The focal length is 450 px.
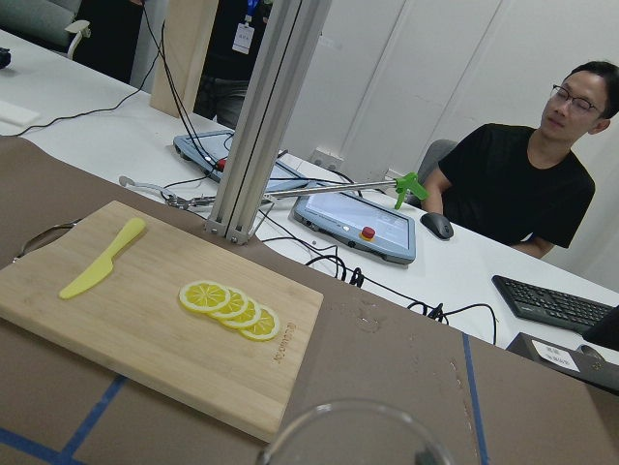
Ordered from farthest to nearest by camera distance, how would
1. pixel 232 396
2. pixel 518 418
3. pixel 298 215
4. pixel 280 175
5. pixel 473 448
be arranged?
pixel 280 175
pixel 298 215
pixel 518 418
pixel 473 448
pixel 232 396

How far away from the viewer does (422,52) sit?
227.3cm

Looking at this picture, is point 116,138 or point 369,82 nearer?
point 116,138

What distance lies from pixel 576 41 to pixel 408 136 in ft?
2.94

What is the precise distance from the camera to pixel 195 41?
1185 millimetres

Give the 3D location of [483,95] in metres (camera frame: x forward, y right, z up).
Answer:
(2.315, 0.893, 0.701)

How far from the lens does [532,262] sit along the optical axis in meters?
1.32

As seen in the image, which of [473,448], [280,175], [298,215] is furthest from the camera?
[280,175]

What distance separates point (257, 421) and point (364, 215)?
0.74m

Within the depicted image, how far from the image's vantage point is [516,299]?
1050 mm

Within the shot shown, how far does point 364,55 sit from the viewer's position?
233.0 cm

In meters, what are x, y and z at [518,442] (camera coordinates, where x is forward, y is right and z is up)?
(0.551, 0.257, -0.261)

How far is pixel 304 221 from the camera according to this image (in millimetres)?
1025

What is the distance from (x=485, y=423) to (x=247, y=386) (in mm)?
311

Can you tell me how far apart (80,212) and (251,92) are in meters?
0.29

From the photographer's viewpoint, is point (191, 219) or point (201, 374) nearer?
point (201, 374)

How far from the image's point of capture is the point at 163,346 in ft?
1.51

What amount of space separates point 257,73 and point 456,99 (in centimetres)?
203.2

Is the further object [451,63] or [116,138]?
[451,63]

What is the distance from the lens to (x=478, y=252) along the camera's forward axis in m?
1.24

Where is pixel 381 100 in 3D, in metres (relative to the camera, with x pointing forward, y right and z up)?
(2.416, 0.383, 0.705)

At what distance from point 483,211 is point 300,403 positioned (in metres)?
1.28

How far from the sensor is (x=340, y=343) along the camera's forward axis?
0.58 meters
